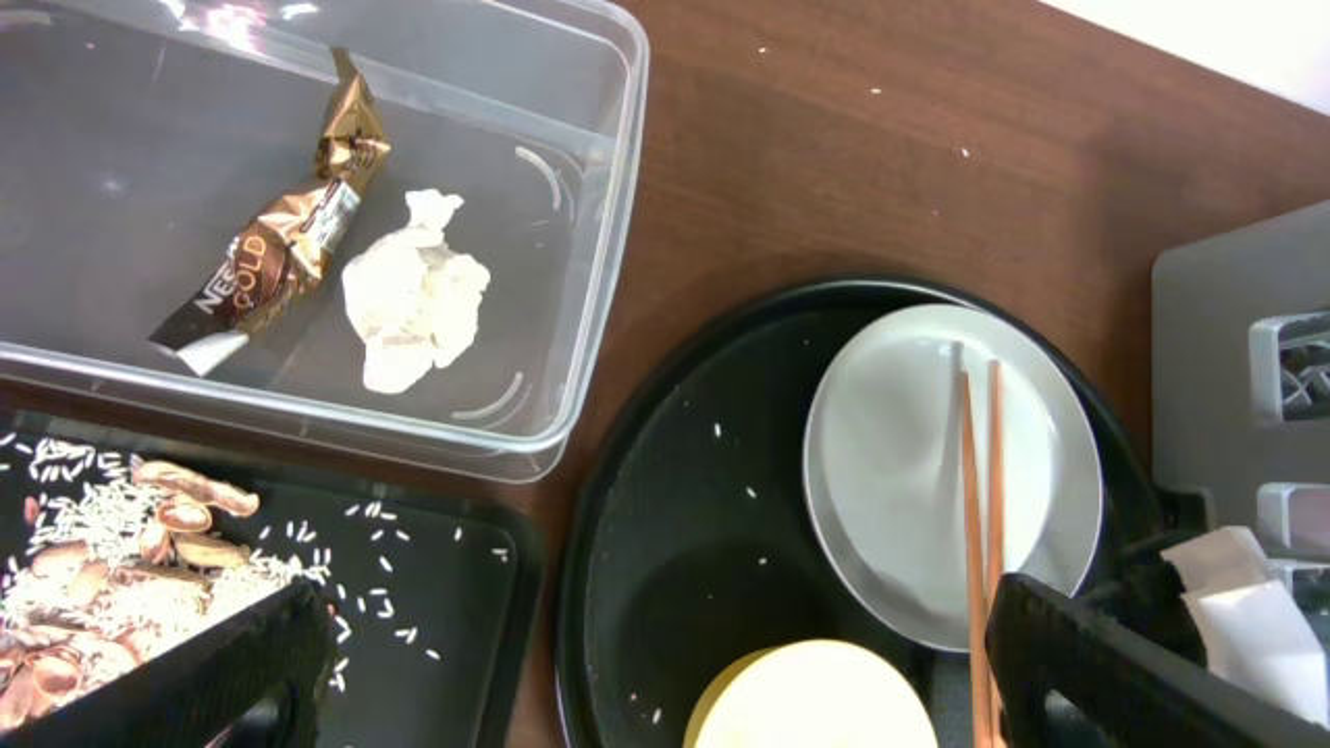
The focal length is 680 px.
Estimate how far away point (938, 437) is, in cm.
38.8
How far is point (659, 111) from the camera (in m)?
0.395
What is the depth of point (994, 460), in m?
0.394
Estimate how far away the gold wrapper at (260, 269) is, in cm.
29.2
